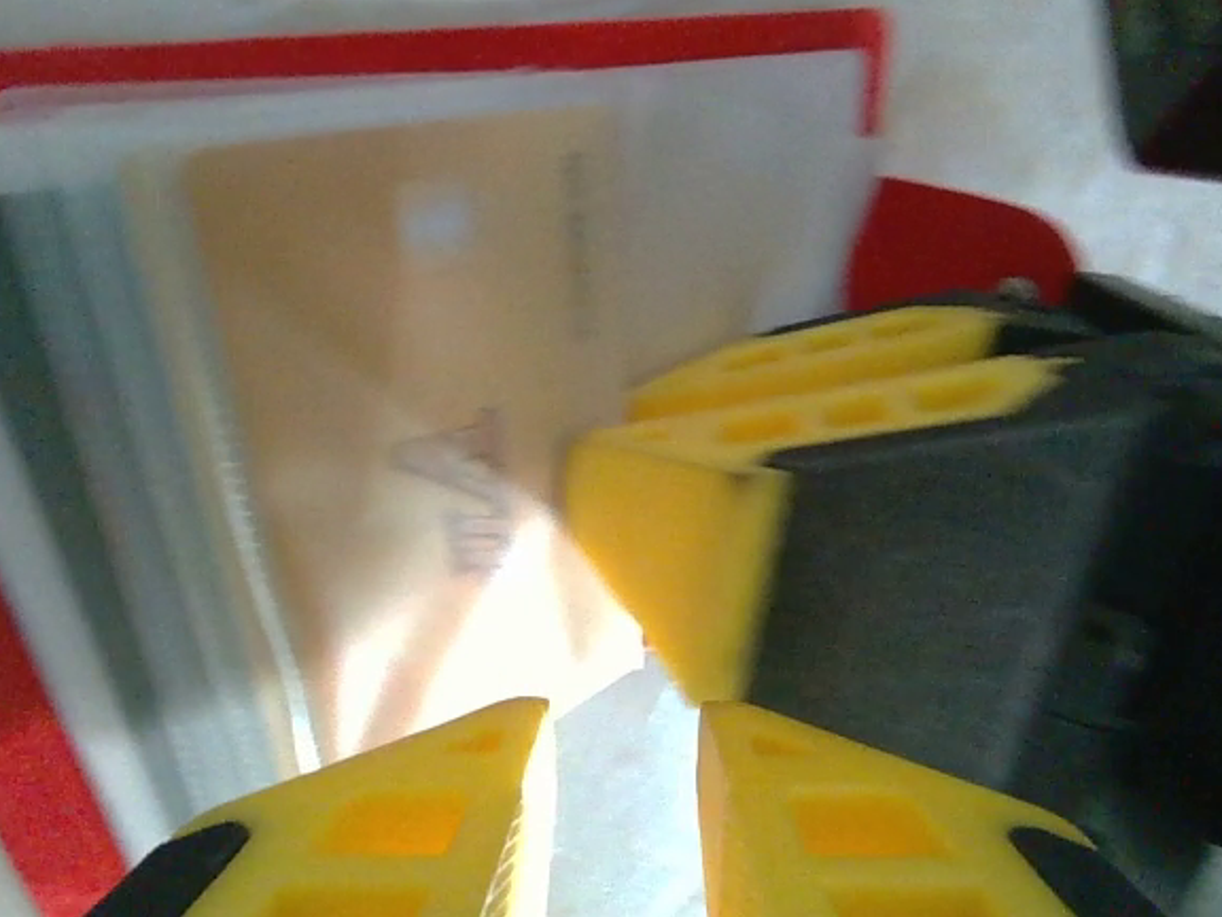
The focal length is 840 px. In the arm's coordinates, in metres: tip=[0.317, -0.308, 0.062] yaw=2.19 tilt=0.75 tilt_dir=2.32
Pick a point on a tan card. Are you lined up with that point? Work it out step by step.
Tan card: at (406, 281)
Spot straight below the gripper: (452, 608)
Gap right in the picture ≈ -0.002 m
Gap up in the picture ≈ 0.047 m
Picture right, in the arm's axes = (cos(yaw), sin(yaw)) = (cos(2.19), sin(2.19)) = (-0.580, 0.814)
Picture up, in the arm's axes = (-sin(yaw), cos(yaw)) = (-0.814, -0.580)
Move = gap right · picture right + gap up · picture up = -0.002 · (-0.580, 0.814) + 0.047 · (-0.814, -0.580) = (-0.037, -0.029) m
Target = tip + move = (0.317, -0.308) + (-0.037, -0.029) = (0.280, -0.337) m
Length of the move = √((-0.037)² + (-0.029)²) = 0.047 m
Lined up (within 0.02 m)? 0.047 ≥ 0.02, so no
